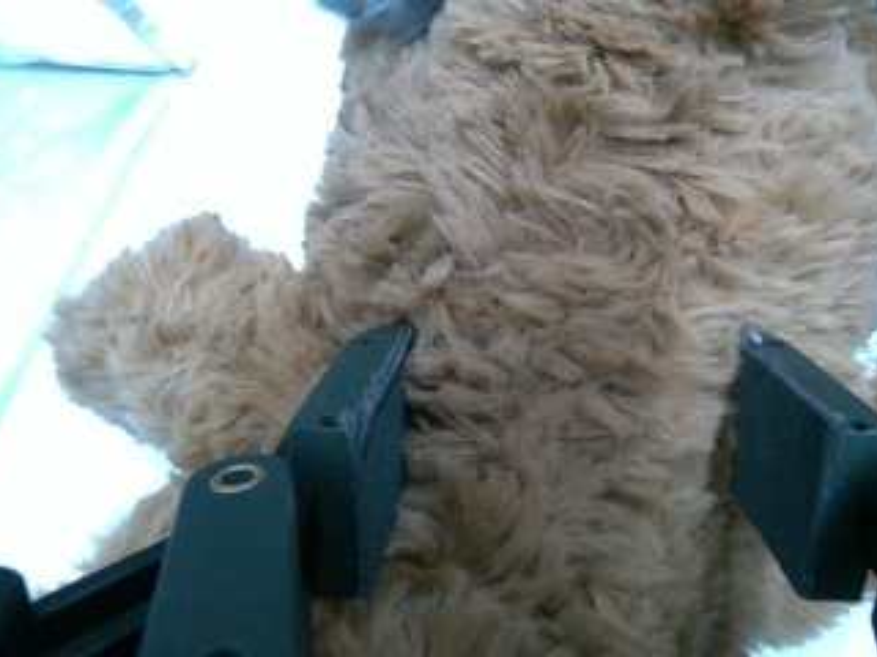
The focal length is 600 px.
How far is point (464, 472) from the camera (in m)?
0.092
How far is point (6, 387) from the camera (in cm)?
21.5
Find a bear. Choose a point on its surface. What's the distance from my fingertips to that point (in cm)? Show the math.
Where the fingertips would meet: pixel (560, 368), depth ≈ 11.4 cm
Bear: pixel (587, 203), depth ≈ 9.7 cm
Forward = object depth - fingertip depth = 9.7 - 11.4 = -1.7 cm
Right of the fingertips ≈ 0.3 cm
Down from the fingertips ≈ -2.8 cm
Total distance = sqrt(forward^2 + right^2 + down^2) = sqrt((-1.7)^2 + 0.3^2 + (-2.8)^2) = 3.3 cm
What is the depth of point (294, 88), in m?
0.263
